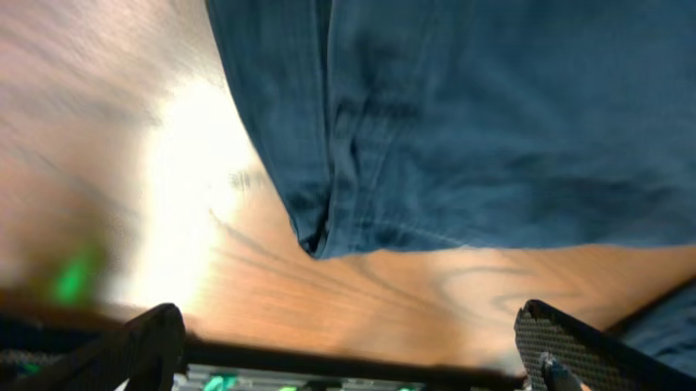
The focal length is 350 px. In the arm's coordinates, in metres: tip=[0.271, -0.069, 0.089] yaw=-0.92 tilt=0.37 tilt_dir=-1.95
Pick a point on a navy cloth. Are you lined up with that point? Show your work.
Navy cloth: pixel (464, 123)
Going straight down, the gripper lands at: (307, 121)
Gap right in the image ≈ 0.081 m
Gap up in the image ≈ -0.010 m
Image right, in the arm's axes = (cos(yaw), sin(yaw)) = (cos(-0.92), sin(-0.92)) = (0.606, -0.796)
Image up, in the arm's axes = (-sin(yaw), cos(yaw)) = (0.796, 0.606)
Move = gap right · image right + gap up · image up = 0.081 · (0.606, -0.796) + (-0.010) · (0.796, 0.606) = (0.041, -0.071) m
Target = tip + move = (0.271, -0.069) + (0.041, -0.071) = (0.312, -0.140) m
Distance to move = √(0.041² + (-0.071)²) = 0.082 m
Lined up (within 0.02 m)? 0.082 ≥ 0.02, so no
